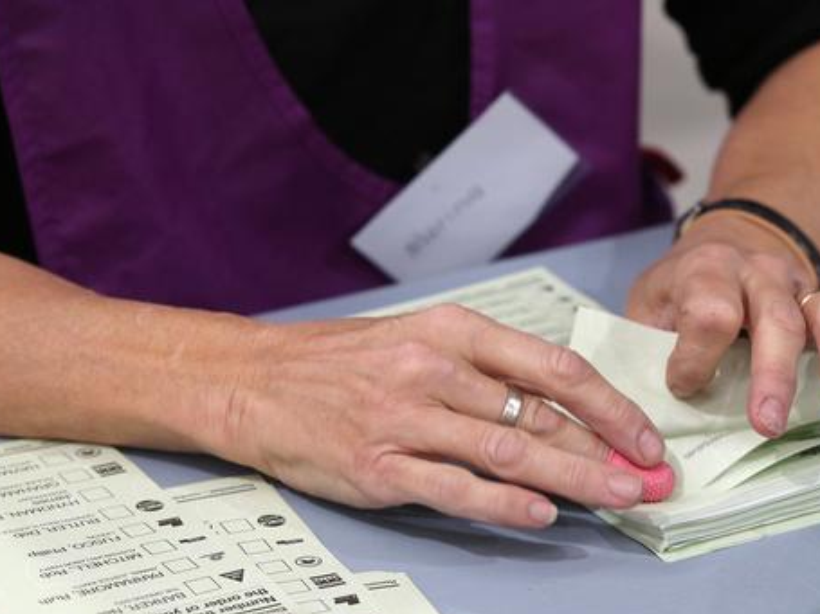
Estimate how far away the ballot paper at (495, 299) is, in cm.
152.2
